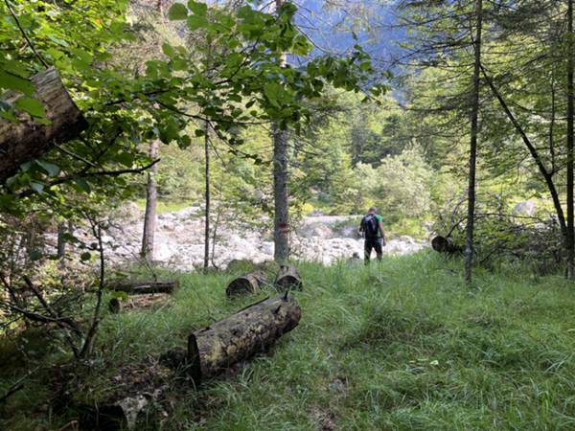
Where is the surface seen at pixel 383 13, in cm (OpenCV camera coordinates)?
(247, -517, 945)

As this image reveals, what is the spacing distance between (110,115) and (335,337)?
3295 mm

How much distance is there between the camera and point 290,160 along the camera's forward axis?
9344 mm

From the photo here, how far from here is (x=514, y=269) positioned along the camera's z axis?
7453 millimetres

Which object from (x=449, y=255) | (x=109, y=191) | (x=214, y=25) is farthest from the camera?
(x=449, y=255)

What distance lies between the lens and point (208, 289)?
6.17 metres

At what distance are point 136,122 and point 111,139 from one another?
19 cm

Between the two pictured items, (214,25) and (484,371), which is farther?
(484,371)

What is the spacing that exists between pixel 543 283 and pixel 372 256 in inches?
297

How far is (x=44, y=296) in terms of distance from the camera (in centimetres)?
439

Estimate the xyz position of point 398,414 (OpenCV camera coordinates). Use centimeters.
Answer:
(86, 154, 285)

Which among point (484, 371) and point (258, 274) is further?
point (258, 274)

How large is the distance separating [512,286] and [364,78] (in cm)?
538

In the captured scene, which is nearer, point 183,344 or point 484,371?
point 484,371

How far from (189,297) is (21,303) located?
2728 millimetres

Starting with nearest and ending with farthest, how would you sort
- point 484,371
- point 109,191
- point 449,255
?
point 109,191 → point 484,371 → point 449,255

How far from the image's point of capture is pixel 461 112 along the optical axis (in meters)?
6.27

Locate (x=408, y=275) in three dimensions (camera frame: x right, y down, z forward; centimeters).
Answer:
(229, 113, 696)

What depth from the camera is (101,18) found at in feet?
13.3

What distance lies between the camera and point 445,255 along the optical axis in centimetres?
859

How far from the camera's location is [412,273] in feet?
23.5

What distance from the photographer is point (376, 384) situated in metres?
3.29

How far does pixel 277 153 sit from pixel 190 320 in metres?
4.94
